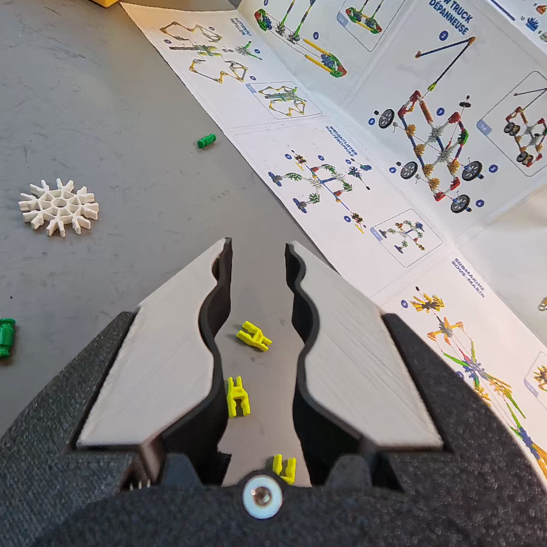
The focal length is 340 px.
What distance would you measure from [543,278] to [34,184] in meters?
0.393

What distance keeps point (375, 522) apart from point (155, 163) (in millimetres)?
243

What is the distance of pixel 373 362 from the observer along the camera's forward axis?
0.080 metres

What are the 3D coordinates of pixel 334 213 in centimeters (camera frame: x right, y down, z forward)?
(5.0, -5.1, 28.9)

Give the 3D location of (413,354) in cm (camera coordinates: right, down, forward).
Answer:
(3.4, 2.0, 8.3)

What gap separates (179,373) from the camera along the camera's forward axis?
7.6cm

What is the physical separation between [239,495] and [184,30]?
1.399 ft

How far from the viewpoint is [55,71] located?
24.7 centimetres

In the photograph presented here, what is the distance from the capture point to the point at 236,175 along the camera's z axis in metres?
0.266

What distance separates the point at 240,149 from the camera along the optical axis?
0.938ft

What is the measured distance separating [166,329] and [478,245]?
0.327m

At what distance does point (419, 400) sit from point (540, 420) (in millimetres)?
257

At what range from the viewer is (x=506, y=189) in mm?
311

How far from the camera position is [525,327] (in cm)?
30.8

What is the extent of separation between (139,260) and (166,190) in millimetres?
62

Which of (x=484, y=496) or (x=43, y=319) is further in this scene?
(x=43, y=319)

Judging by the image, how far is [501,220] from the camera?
1.043ft

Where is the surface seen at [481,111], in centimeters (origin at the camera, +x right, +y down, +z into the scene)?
(17.9, -14.1, 30.4)

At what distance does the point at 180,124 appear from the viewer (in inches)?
10.73
